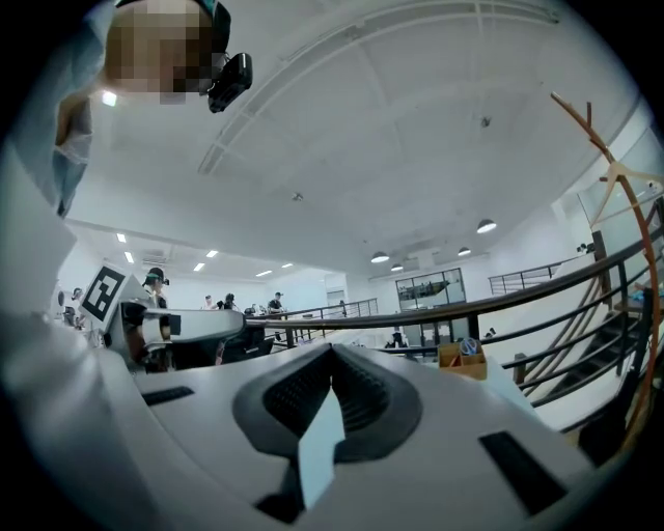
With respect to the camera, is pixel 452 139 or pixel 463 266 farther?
pixel 463 266

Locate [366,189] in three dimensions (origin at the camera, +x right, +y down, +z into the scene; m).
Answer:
(0.801, -1.850, 3.507)

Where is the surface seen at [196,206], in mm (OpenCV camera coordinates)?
(-2317, -998, 2050)

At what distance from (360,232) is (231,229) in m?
4.142

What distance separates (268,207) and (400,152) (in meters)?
2.973

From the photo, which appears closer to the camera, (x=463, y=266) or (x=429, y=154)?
(x=429, y=154)

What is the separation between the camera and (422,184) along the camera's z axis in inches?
130.04

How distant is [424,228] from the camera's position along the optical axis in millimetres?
5333

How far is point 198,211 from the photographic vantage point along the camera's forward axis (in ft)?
6.840

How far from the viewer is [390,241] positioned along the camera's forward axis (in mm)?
6126

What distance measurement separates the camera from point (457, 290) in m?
5.879

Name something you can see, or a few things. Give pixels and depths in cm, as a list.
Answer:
- box (461, 357): 49.9 cm

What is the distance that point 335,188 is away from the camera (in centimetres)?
339.5

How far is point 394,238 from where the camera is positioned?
19.447 ft

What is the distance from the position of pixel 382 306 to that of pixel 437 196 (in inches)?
192.85

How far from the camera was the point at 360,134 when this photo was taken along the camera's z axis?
2.140 metres

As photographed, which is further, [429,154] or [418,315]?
[429,154]

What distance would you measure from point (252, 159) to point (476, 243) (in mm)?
8028
